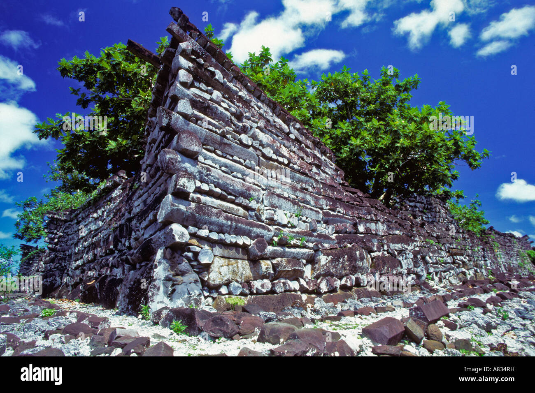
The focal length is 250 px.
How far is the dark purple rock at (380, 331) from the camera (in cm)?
210.5
